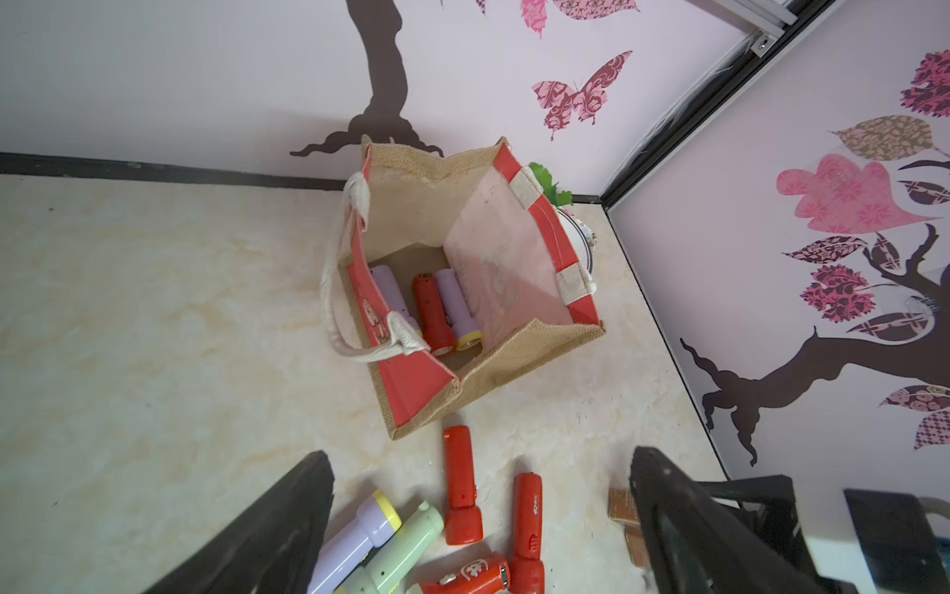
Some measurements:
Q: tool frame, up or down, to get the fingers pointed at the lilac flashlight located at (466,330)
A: down
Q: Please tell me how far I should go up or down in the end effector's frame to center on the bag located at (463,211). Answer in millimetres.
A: down 43 mm
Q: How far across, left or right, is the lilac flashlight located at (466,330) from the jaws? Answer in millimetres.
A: left 18 mm
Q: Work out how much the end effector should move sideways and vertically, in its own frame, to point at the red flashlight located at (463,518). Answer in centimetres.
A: left 1.8 cm / down 31.9 cm
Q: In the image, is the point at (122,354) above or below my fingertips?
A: above
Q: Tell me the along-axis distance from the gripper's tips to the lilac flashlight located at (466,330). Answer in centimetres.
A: 35.6 cm
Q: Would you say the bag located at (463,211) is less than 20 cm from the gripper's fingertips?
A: no
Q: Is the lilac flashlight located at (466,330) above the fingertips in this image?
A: yes
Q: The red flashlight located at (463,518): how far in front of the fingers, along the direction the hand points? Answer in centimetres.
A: 17.1 cm
